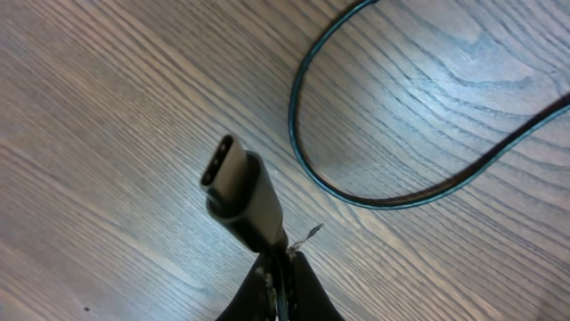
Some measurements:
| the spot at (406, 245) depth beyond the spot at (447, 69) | 5 cm |
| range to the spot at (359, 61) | 17 cm |
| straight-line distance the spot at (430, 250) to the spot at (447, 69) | 13 cm |
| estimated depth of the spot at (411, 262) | 22 cm |
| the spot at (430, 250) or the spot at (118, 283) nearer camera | the spot at (430, 250) |
